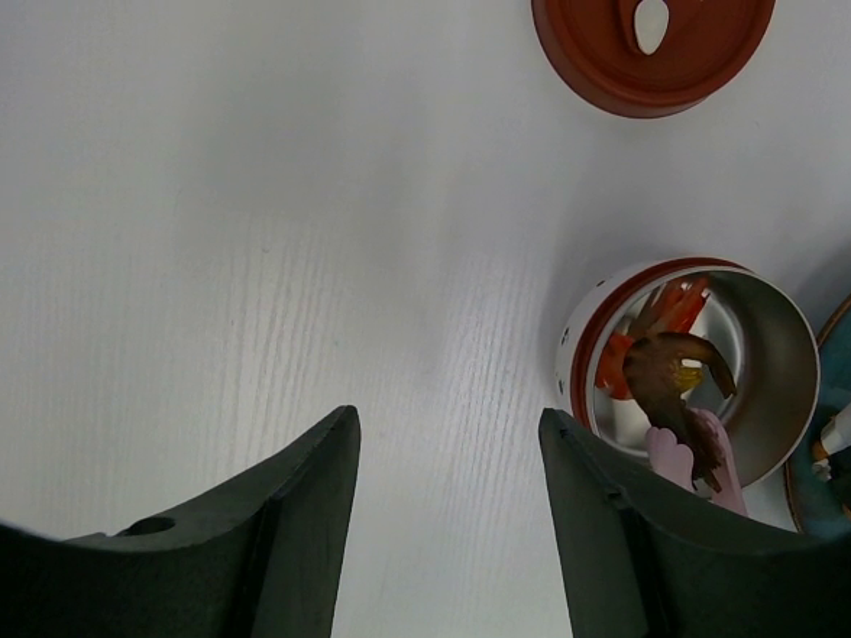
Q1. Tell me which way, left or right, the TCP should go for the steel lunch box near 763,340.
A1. right

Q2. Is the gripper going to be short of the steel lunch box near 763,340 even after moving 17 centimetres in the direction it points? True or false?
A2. false

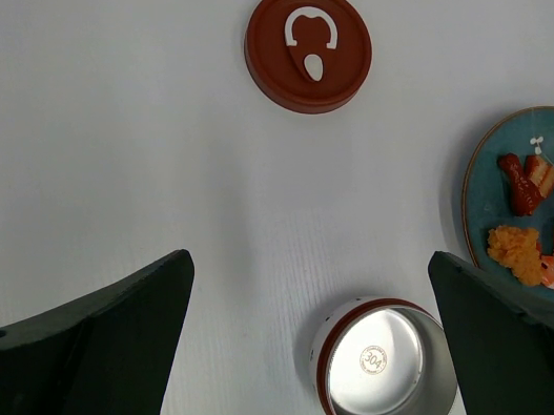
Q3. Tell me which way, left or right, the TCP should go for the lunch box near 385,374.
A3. right

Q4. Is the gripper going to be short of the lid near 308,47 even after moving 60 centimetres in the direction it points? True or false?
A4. false

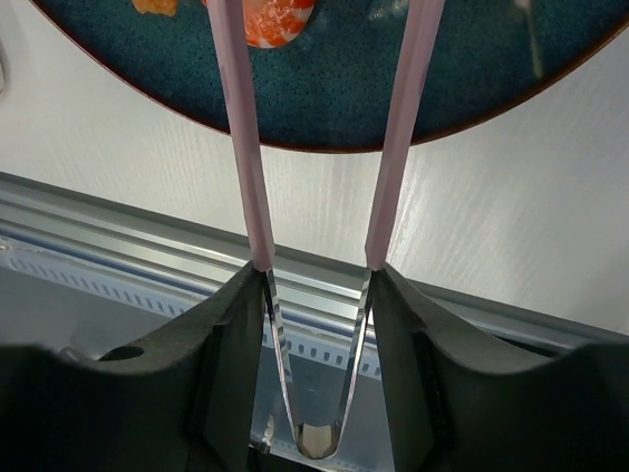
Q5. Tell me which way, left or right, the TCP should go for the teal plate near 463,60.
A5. right

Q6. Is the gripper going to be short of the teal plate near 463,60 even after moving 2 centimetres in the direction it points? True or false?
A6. true

